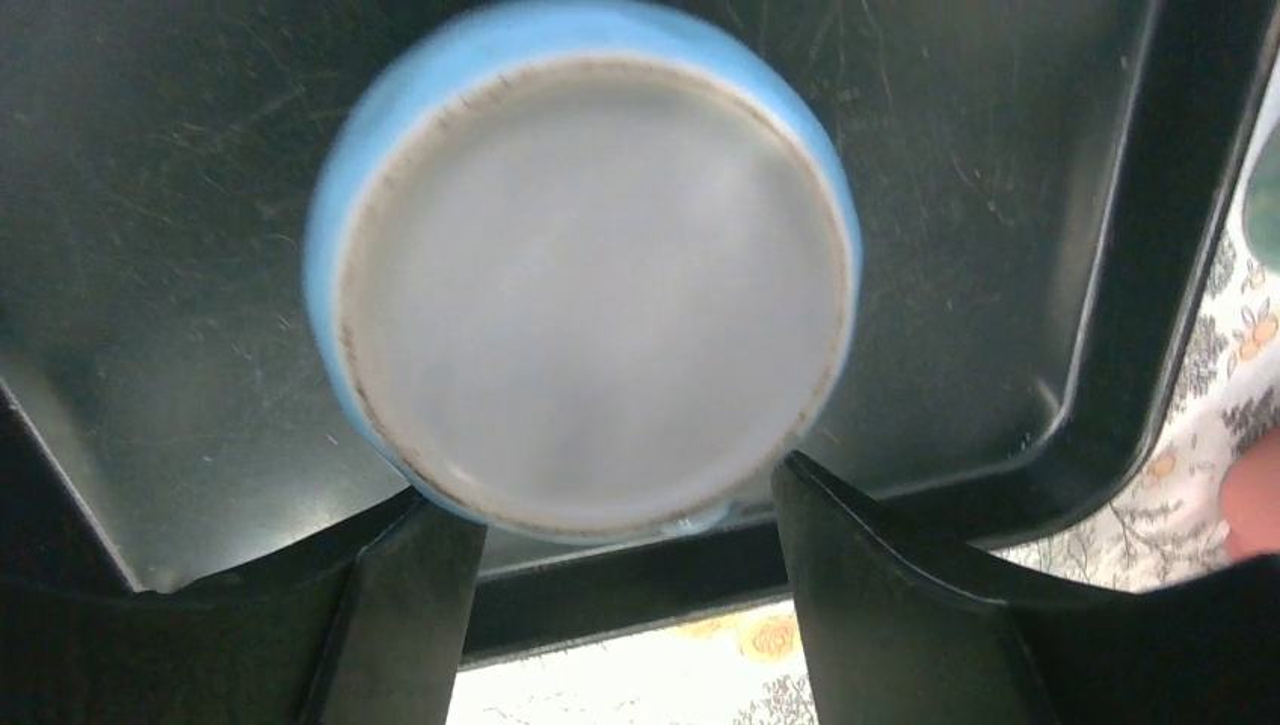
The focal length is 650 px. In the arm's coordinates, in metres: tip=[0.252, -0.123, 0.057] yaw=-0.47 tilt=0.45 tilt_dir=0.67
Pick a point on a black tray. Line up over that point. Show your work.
Black tray: at (981, 227)
Going straight down, the gripper lands at: (603, 361)
Error right in the image ≈ 0.115 m
Error up in the image ≈ 0.035 m
Image right, in the arm's axes = (cos(yaw), sin(yaw)) = (cos(-0.47), sin(-0.47)) = (0.892, -0.453)
Image up, in the arm's axes = (-sin(yaw), cos(yaw)) = (0.453, 0.892)
Move = error right * image right + error up * image up = 0.115 * (0.892, -0.453) + 0.035 * (0.453, 0.892) = (0.118, -0.021) m
Target = tip + move = (0.252, -0.123) + (0.118, -0.021) = (0.370, -0.144) m
Length of the move = sqrt(0.118^2 + (-0.021)^2) = 0.120 m
Lined up before moving (within 0.02 m)? 0.120 >= 0.02, so no
